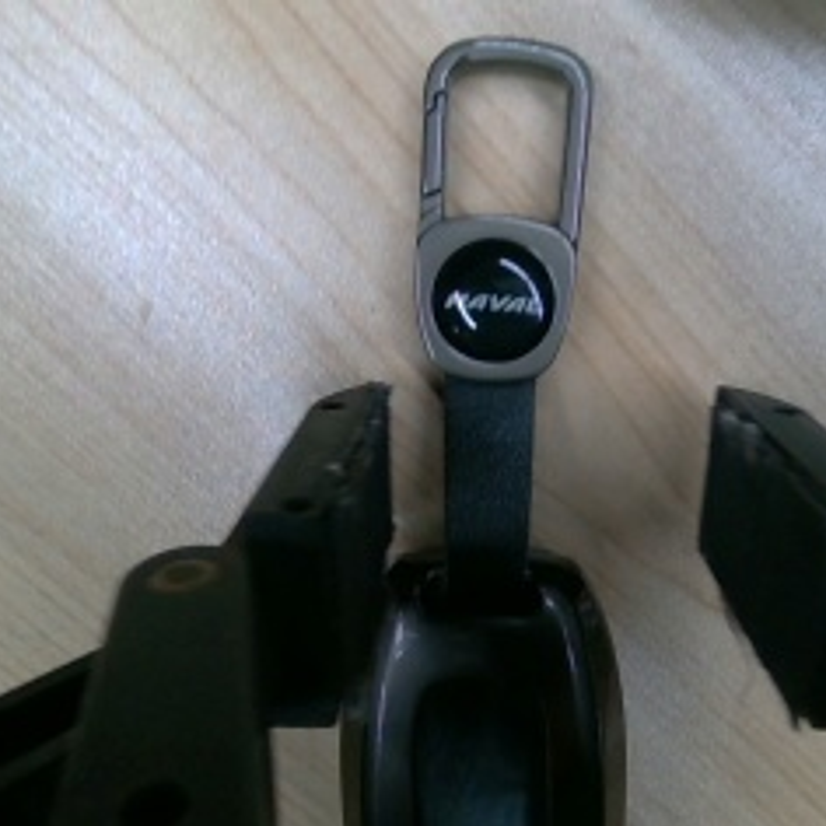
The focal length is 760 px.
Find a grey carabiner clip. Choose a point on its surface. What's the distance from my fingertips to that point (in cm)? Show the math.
Where the fingertips would meet: pixel (548, 463), depth ≈ 11.2 cm
Grey carabiner clip: pixel (498, 260), depth ≈ 9.2 cm
Ahead = object depth - fingertip depth = 9.2 - 11.2 = -2.0 cm
Right of the fingertips ≈ -0.8 cm
Down from the fingertips ≈ -2.6 cm
Distance = sqrt(ahead^2 + right^2 + down^2) = sqrt((-2.0)^2 + (-0.8)^2 + (-2.6)^2) = 3.4 cm
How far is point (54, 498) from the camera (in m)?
0.114
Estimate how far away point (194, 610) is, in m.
0.063
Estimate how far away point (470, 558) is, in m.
0.087
